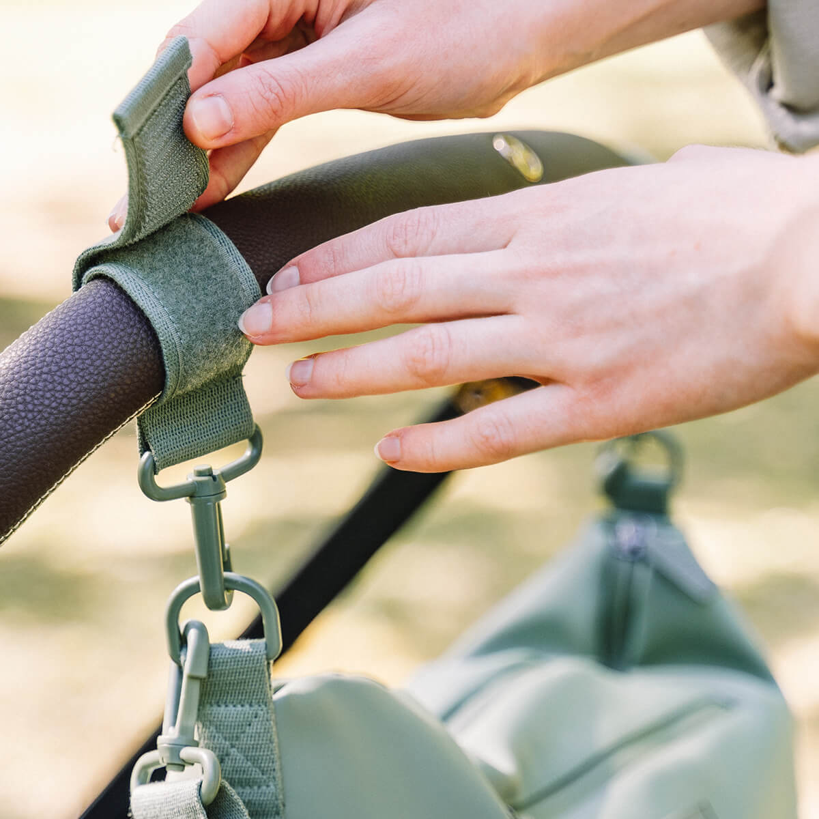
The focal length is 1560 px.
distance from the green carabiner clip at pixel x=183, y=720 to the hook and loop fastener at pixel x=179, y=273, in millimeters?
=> ~127 millimetres
